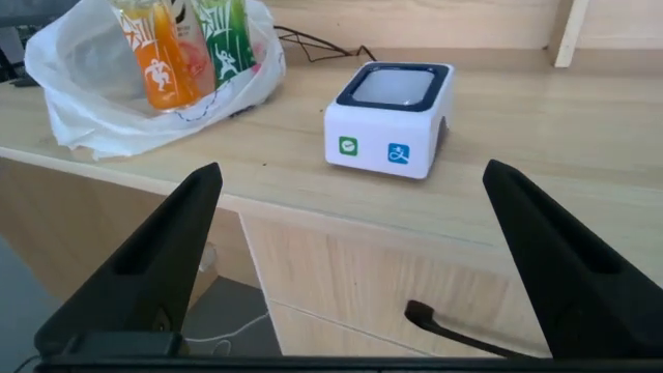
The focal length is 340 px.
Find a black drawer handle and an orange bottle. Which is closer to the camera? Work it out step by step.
Black drawer handle: pixel (420, 311), depth ≈ 30.2 cm
Orange bottle: pixel (146, 20), depth ≈ 40.9 cm
Depths: 30.2 < 40.9
Closer: black drawer handle
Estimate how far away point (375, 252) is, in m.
0.287
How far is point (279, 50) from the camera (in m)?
0.496
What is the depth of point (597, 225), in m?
0.248
